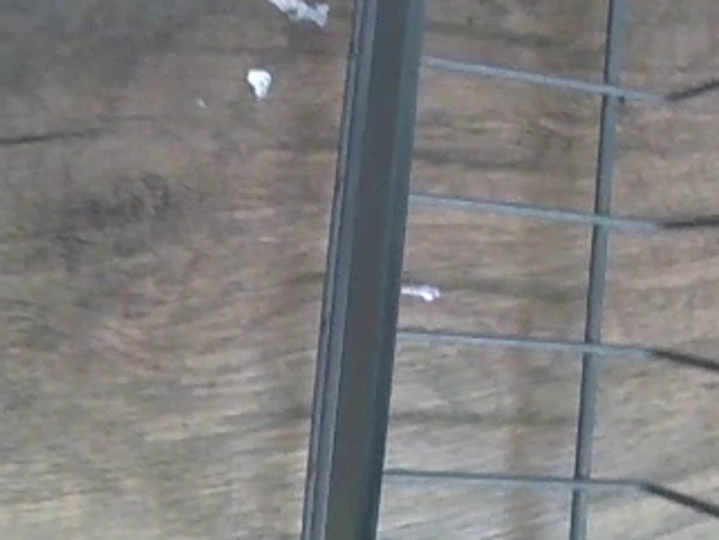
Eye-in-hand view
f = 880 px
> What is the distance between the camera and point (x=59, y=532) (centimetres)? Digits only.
18.5
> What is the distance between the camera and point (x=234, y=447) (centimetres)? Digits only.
19.4
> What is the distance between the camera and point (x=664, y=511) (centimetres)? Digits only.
22.1
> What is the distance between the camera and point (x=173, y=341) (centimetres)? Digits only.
19.1
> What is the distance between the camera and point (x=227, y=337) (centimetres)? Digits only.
19.4
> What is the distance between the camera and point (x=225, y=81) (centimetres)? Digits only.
19.5
